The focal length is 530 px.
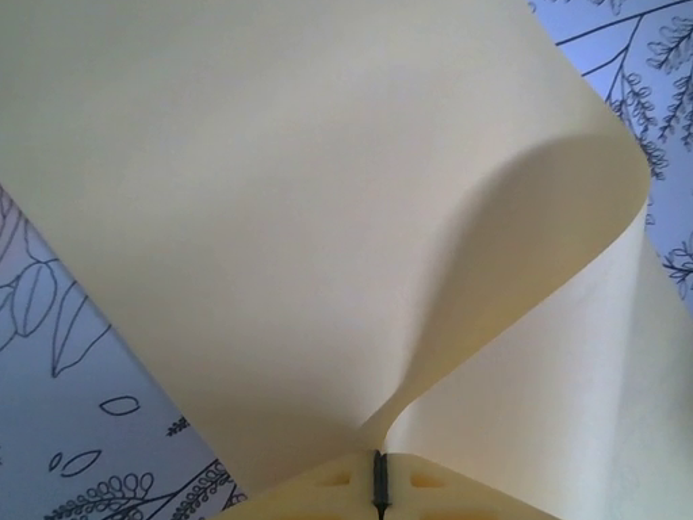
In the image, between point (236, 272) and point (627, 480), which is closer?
point (236, 272)

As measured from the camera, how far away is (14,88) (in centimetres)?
8.1

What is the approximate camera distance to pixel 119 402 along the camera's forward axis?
0.274ft

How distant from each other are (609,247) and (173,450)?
0.310ft

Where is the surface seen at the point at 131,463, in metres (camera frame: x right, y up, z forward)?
(-0.034, -0.033, 0.084)

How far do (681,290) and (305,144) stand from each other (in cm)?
9.2

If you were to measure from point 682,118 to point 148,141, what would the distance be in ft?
0.375

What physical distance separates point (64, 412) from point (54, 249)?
0.082ft

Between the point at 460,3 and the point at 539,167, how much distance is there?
3.5cm

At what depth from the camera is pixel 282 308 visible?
9.1cm

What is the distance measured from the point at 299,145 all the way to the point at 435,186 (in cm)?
2.6

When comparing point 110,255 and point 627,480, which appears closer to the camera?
point 110,255

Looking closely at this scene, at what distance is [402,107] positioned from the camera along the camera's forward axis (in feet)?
0.323

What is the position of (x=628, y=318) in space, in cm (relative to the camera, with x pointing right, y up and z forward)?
(6.2, -1.3, 11.2)

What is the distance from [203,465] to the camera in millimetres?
87

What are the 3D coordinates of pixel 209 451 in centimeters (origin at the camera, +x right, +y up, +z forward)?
(-2.3, -3.2, 8.7)

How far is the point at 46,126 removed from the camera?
82mm

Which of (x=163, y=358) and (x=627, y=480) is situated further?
(x=627, y=480)

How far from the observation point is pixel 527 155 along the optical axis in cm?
10.6

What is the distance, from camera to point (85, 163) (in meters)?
0.083

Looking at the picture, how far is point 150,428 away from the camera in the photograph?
8.5 cm
